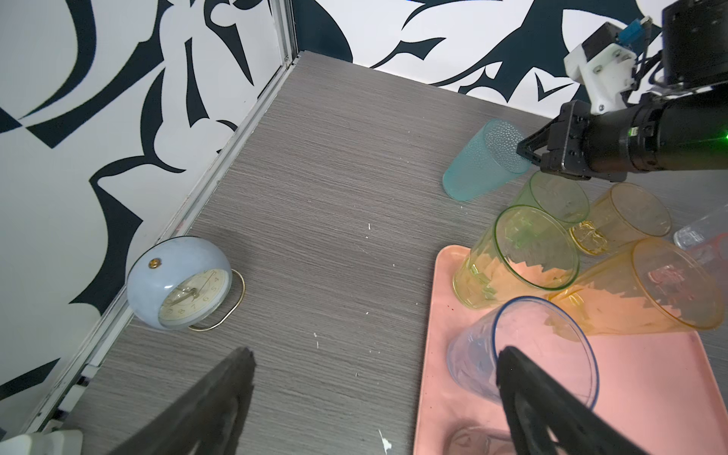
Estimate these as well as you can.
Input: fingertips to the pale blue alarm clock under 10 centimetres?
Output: no
